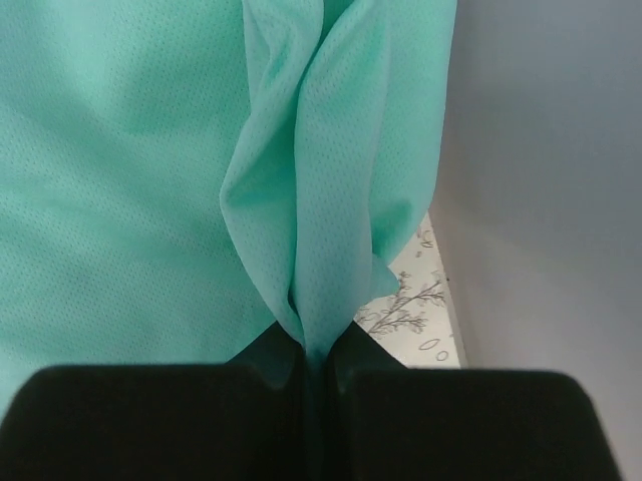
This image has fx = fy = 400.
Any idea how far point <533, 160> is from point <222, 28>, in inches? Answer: approximately 5 in
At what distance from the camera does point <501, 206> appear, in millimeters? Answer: approximately 173 mm
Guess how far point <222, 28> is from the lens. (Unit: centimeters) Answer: approximately 12 cm
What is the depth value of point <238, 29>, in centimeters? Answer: approximately 12 cm
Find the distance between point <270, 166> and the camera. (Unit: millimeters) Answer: approximately 113 mm
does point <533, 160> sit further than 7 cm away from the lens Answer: yes
